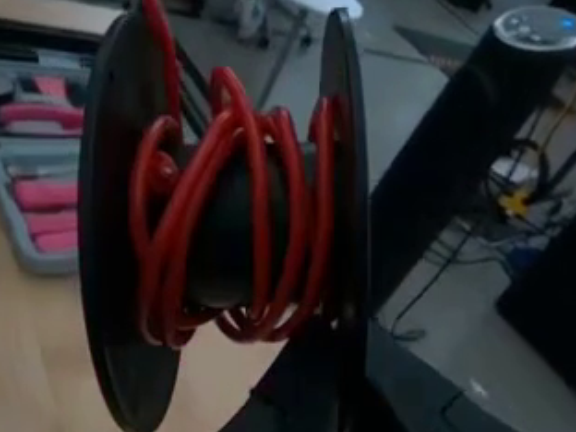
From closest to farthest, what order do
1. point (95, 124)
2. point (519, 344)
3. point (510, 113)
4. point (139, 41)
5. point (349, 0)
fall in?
point (95, 124) < point (139, 41) < point (510, 113) < point (349, 0) < point (519, 344)

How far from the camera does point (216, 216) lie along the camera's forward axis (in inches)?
4.40

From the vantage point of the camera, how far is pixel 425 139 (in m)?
0.970

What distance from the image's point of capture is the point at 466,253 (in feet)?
7.589

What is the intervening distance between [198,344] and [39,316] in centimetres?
11.2

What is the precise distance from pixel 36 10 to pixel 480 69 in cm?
59.8

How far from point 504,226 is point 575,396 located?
2.373ft

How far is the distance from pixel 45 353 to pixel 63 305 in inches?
1.66

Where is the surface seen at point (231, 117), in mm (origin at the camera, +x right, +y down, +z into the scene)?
(-11, -19, 116)

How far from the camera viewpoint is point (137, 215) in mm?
108

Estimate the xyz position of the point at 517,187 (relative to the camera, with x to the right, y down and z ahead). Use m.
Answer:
(0.922, -0.114, 2.426)

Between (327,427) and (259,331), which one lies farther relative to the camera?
(259,331)

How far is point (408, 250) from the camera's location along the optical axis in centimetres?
106.8

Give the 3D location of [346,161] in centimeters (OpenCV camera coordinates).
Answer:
(1.0, -0.9, 10.0)

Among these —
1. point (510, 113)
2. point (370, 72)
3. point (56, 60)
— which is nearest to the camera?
point (56, 60)

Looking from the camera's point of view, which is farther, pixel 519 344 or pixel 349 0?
pixel 519 344

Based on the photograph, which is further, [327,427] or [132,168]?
[132,168]

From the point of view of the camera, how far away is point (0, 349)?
1.198 ft

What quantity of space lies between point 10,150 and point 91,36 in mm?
258

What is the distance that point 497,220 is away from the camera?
7.902 ft

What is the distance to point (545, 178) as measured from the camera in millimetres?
2409

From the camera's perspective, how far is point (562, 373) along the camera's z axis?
6.458 ft

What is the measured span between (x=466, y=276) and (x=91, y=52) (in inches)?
72.21
